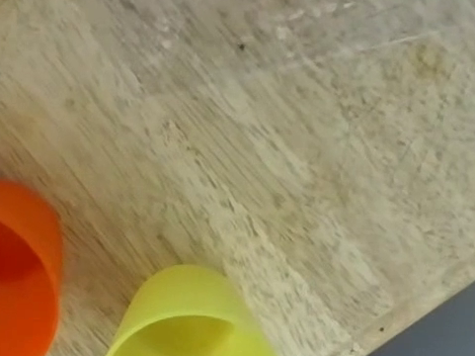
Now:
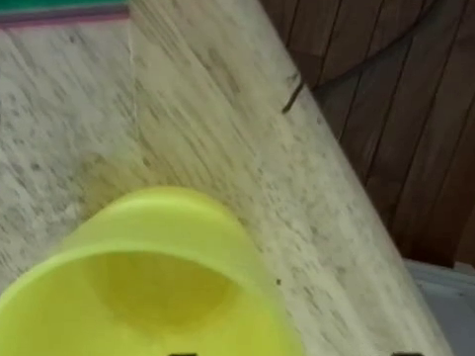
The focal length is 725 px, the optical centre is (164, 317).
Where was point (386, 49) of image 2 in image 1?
out of view
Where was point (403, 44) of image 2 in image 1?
out of view
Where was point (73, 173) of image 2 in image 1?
out of view
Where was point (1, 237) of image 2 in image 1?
out of view
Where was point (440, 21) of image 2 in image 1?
out of view
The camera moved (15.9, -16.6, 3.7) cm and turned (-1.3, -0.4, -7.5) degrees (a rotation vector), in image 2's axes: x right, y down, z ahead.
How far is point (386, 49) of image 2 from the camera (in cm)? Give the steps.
Same point in image 1: out of view, so can't triangulate
Estimated depth ≈ 110.2 cm
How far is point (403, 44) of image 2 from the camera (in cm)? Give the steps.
Same point in image 1: out of view, so can't triangulate
Estimated depth ≈ 109.7 cm
